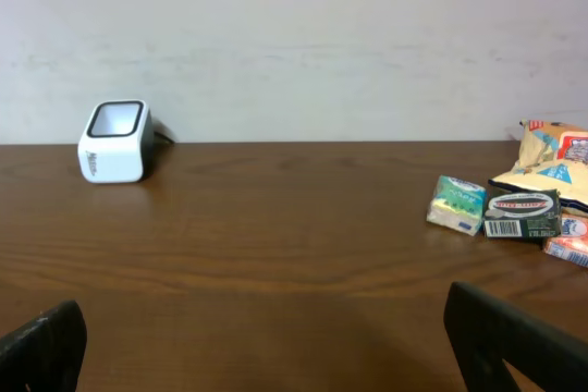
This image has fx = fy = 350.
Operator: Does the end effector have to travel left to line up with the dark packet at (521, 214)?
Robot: no
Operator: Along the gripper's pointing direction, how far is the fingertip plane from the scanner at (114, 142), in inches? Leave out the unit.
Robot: 15.5
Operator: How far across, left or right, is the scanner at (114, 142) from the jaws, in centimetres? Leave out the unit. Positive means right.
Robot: -19.4
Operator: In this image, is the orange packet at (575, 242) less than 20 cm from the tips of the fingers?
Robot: no
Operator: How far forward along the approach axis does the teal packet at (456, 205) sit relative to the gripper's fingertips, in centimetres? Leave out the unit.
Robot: 27.3
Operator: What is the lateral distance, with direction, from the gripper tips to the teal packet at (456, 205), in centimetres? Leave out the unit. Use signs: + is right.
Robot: 21.8
